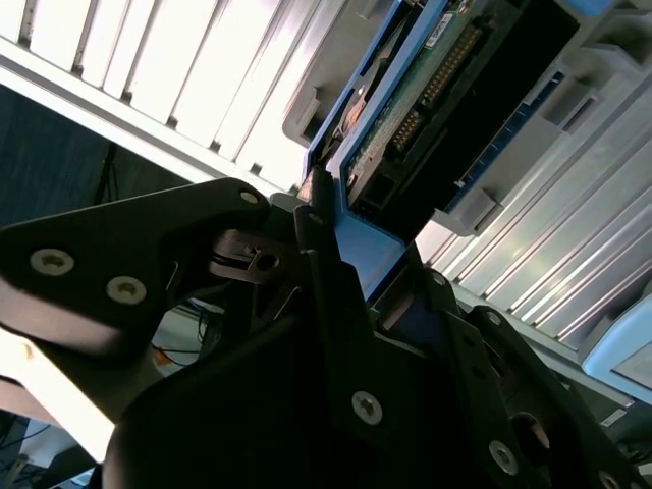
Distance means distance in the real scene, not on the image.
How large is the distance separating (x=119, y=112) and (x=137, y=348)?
0.326 metres

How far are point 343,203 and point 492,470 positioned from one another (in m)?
0.090

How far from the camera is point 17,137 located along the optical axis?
3.775ft

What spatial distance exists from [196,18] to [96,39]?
8.0 centimetres

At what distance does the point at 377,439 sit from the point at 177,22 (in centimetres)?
33.1

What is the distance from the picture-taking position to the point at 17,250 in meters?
0.068

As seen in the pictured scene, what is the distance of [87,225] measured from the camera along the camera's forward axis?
0.260 feet

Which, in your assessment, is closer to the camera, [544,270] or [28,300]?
[28,300]

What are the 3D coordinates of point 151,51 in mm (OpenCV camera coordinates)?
(-135, -148, 312)

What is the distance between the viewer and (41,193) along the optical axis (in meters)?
1.240

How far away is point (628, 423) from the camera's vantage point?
1.890 m

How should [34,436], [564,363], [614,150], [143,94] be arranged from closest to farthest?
[143,94], [614,150], [564,363], [34,436]

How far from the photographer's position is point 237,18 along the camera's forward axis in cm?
30.1

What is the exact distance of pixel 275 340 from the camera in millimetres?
78

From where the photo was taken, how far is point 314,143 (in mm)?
244

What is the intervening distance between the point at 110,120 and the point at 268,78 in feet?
0.460

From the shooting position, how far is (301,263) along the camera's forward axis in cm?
10.0

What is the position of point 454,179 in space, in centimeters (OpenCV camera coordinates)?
(4.1, -1.9, 12.7)

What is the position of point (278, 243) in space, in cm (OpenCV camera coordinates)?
(-1.2, 0.1, 10.9)

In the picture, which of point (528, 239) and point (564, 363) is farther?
point (564, 363)

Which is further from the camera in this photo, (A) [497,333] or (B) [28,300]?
(A) [497,333]

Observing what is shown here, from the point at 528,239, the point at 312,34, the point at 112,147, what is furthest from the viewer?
the point at 112,147

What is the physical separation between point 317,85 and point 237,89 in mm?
65
